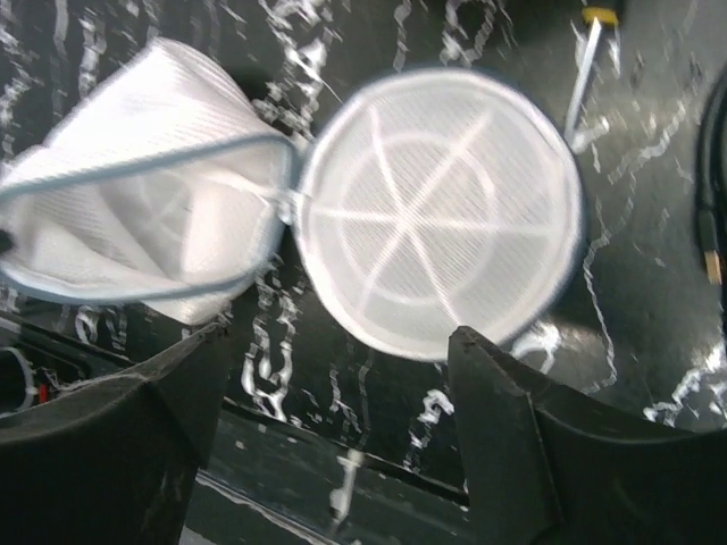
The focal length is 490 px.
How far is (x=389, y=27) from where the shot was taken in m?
0.273

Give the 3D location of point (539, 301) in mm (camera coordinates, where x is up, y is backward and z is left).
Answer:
(-15, -249, -89)

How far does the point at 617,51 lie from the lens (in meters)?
0.221

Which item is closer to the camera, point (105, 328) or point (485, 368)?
point (485, 368)

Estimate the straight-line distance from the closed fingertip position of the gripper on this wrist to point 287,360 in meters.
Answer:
0.196

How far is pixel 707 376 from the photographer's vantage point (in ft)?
0.716

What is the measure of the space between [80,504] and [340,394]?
255 mm

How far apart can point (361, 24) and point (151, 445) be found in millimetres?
260

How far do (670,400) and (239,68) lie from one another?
315 mm

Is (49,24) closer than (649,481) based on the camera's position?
No

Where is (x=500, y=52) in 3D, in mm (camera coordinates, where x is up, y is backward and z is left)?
(110, -246, -68)

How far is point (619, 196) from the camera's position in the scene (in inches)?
8.95

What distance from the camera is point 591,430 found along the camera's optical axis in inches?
2.56

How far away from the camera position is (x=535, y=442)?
0.253 ft

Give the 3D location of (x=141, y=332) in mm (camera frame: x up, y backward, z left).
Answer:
(-50, -411, 186)

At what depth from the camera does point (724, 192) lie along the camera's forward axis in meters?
0.198

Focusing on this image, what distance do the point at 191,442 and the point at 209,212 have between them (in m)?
0.209

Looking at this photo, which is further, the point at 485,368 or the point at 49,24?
the point at 49,24

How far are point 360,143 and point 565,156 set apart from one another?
0.109 metres

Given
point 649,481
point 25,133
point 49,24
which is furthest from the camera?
point 25,133

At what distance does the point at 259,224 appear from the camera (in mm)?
299

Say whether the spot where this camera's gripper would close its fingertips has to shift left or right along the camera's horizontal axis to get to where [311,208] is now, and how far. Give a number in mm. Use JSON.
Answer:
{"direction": "left", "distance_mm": 22}

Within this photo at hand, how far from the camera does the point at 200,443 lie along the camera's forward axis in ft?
0.393

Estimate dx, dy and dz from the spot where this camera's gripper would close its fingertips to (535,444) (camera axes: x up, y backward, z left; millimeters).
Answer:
(-8, 72, -35)

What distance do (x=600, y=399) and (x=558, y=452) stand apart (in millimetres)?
198

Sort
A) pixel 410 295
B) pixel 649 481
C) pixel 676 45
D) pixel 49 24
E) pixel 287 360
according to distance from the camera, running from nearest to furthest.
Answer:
pixel 649 481 < pixel 676 45 < pixel 410 295 < pixel 287 360 < pixel 49 24

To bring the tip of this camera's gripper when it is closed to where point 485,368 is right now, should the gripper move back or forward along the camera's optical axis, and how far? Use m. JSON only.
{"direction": "back", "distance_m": 0.044}
